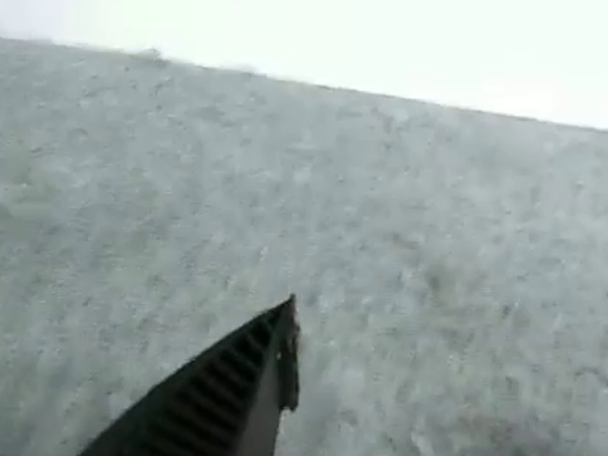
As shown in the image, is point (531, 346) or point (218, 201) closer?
point (531, 346)

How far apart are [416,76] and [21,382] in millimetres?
311

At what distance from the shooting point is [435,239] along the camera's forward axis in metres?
0.333

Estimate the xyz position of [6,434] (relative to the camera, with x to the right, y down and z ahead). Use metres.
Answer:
(-0.090, 0.063, 0.211)

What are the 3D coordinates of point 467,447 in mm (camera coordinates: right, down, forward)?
(58, 78, 239)

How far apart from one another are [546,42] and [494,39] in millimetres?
36

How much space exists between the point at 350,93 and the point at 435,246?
0.501ft

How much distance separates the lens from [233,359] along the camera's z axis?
0.116m

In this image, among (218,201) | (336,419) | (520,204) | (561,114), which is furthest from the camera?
(561,114)

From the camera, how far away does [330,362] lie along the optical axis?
0.257m

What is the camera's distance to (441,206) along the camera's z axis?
1.172 feet

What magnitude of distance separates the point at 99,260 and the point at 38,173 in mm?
63

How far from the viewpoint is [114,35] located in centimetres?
41.0

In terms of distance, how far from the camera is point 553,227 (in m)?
0.364

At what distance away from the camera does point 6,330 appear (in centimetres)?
24.1

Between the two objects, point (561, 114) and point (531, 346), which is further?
point (561, 114)

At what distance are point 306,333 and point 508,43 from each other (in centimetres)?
26.6

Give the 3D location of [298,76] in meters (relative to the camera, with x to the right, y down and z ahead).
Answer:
(-0.003, -0.099, 0.436)

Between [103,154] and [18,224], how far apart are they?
6.3 cm

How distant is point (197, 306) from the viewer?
0.267 meters

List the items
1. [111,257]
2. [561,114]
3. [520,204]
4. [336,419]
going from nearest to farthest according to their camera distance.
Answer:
1. [336,419]
2. [111,257]
3. [520,204]
4. [561,114]

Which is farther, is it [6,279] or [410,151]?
[410,151]

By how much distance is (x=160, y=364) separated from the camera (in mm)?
242
